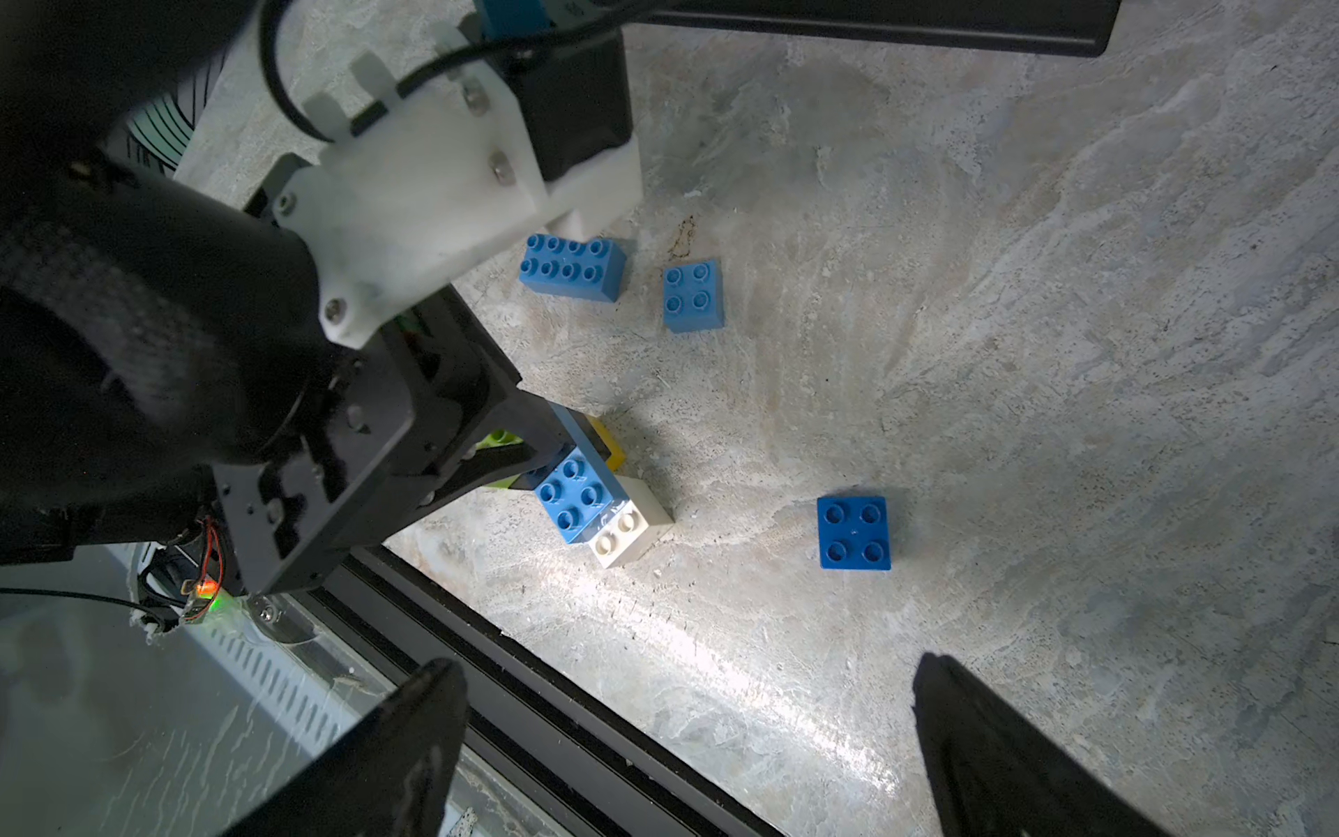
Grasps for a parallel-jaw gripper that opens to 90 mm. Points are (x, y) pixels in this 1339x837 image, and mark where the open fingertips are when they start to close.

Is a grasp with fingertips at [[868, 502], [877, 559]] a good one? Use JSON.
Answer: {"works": false, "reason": "too_narrow"}

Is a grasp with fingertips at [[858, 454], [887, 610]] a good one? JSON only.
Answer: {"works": true}

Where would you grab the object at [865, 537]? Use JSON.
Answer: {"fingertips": [[797, 530], [909, 532]]}

